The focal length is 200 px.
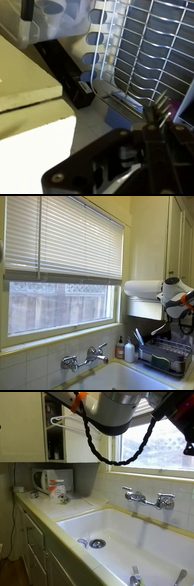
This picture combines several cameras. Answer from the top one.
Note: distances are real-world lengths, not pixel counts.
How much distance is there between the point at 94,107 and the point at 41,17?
38.3 centimetres

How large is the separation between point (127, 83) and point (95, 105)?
0.26 meters

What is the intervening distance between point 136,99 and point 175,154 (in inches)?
18.82

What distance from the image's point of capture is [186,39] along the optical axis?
1.430 ft

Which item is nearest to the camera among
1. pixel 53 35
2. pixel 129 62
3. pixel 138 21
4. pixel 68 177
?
pixel 68 177

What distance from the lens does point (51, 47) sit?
0.90 m

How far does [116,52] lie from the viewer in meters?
0.61

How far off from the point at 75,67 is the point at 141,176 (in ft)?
2.55

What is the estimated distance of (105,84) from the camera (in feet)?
2.20

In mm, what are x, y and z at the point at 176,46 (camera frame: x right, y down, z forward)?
(190, -122, 457)

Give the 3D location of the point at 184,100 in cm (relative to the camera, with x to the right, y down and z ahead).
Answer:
(16.7, 0.7, 36.2)

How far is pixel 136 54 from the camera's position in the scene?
55.0 centimetres

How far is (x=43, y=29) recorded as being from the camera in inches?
25.41

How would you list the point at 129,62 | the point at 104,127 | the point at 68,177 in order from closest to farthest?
1. the point at 68,177
2. the point at 129,62
3. the point at 104,127

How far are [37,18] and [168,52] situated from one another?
404 millimetres

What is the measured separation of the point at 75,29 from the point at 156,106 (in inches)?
24.91

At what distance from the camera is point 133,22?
53.3cm

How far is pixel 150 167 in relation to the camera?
8.3cm

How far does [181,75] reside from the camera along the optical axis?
46.2 centimetres

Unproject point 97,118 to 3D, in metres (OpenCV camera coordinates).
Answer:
(0.005, 0.086, 0.789)

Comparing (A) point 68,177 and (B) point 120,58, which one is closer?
(A) point 68,177

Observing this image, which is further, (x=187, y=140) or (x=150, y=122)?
(x=150, y=122)

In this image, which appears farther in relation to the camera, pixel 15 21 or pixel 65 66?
pixel 65 66
